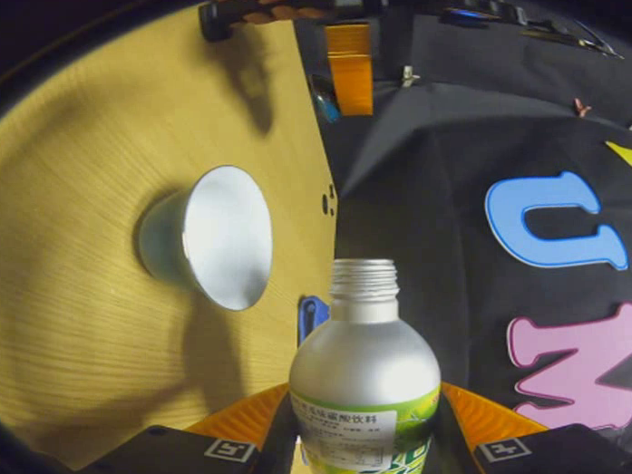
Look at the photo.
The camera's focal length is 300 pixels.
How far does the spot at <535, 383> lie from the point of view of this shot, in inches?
12.9 in
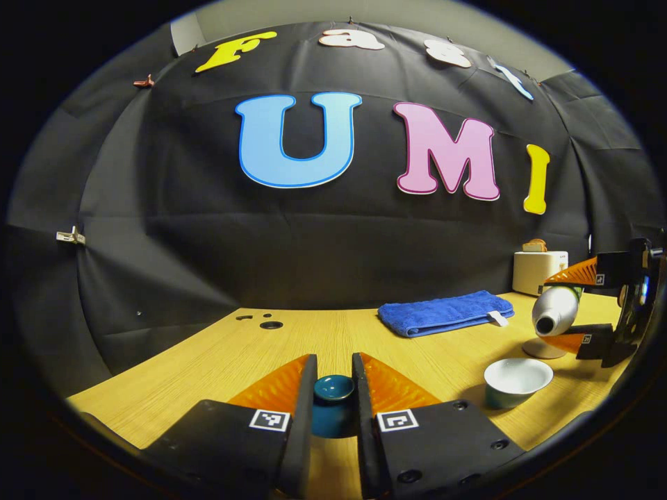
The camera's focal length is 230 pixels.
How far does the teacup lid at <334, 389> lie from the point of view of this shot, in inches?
4.0 in
